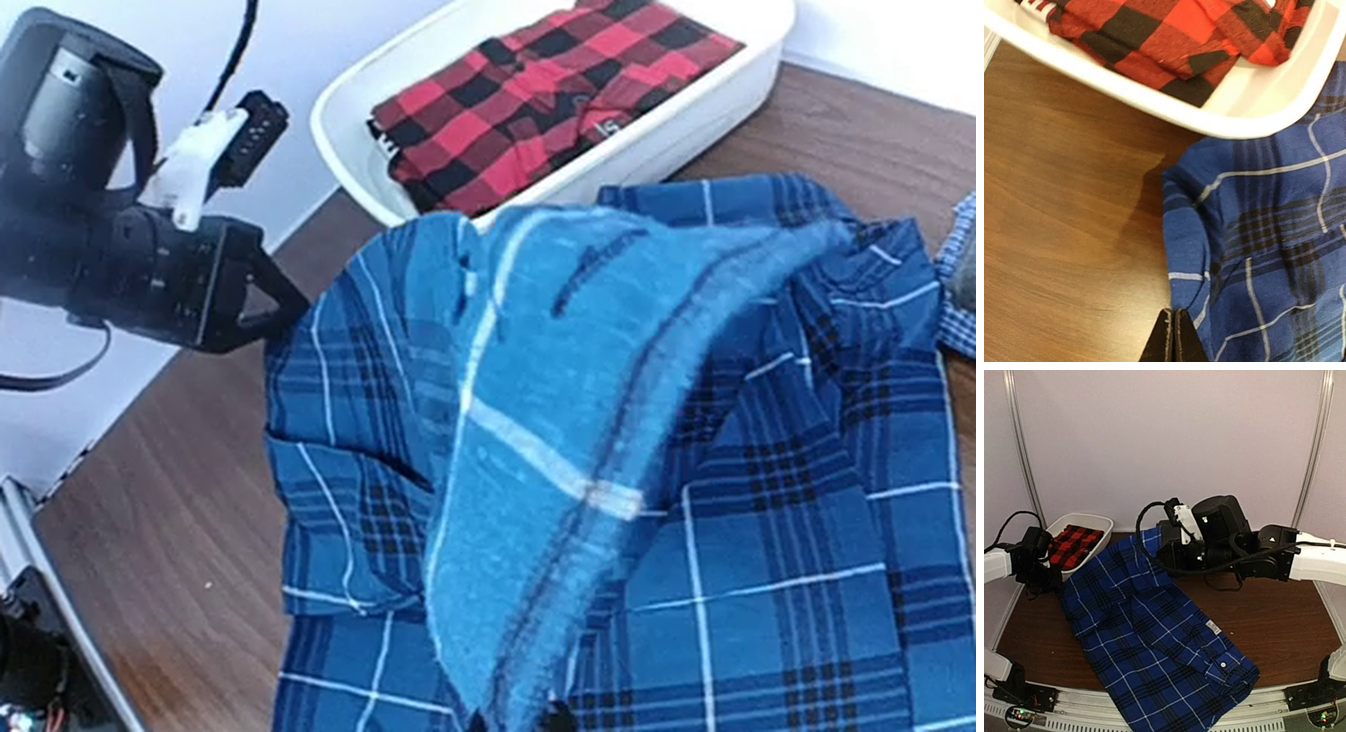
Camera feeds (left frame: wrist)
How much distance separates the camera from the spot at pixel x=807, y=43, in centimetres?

Measured from the camera, the spot at pixel x=807, y=43 is 58.0 cm away.

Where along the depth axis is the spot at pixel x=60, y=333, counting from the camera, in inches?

The camera sees the spot at pixel x=60, y=333 at a depth of 22.7 in.

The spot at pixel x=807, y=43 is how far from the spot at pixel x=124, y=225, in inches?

The distance separating the spot at pixel x=124, y=225 and the spot at pixel x=807, y=43 is roughly 21.9 in.

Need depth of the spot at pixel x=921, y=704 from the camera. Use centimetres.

The camera sees the spot at pixel x=921, y=704 at a depth of 29.4 cm.

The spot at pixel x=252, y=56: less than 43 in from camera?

yes

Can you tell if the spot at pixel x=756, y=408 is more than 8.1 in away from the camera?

yes

